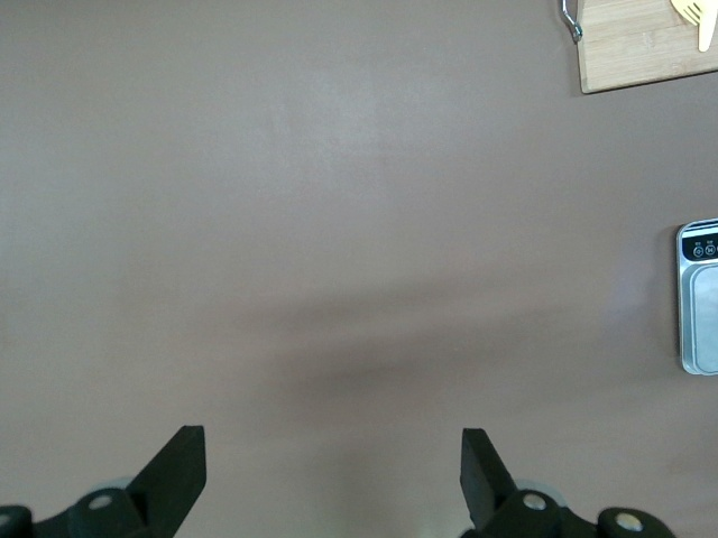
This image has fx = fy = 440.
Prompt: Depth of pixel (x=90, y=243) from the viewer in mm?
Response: 561 mm.

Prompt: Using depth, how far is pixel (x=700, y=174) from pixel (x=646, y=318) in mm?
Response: 194 mm.

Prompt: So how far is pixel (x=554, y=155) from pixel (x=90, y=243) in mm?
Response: 604 mm.

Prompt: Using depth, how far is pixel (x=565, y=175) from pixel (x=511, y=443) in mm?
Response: 370 mm.

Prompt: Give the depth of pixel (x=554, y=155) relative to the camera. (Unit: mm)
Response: 539 mm.

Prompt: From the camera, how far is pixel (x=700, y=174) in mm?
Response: 541 mm.

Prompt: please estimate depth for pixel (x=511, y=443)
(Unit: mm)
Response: 606 mm.

